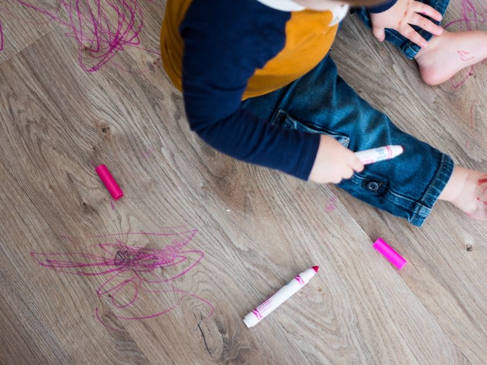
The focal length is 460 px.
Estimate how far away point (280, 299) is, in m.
0.782
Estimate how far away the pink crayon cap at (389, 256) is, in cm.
79.7
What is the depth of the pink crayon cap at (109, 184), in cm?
79.8
